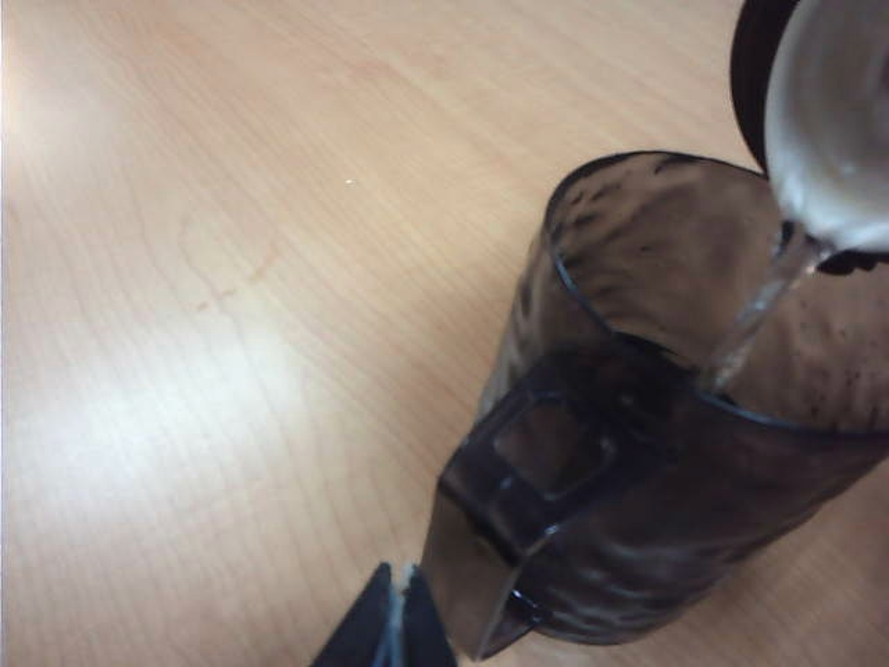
- remaining stroke from the gripper tips to the cup located at <668, 417>: 0.5 inches
- depth to the handle located at <536, 446>: 3.8 inches
- gripper-frame in-plane end effector move to the cup located at <668, 417>: right 1.6 inches, up 0.9 inches
- the handle located at <536, 446> vertical misalignment, end effector frame: up 0.7 inches
